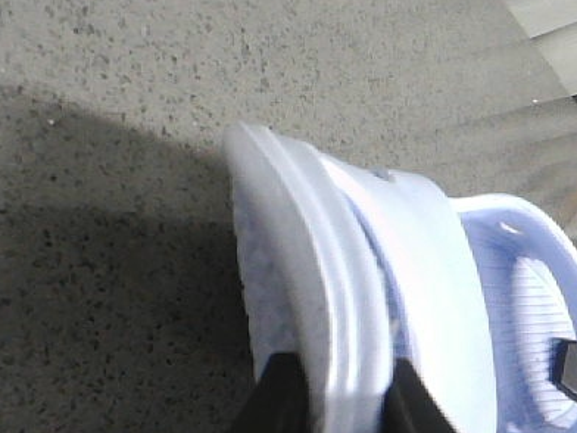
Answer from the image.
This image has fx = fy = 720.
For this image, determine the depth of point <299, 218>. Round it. 11 cm
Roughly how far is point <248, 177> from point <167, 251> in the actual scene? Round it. 11 cm
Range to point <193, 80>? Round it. 26 cm
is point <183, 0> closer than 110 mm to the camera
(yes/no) no
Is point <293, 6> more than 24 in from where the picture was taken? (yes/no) no
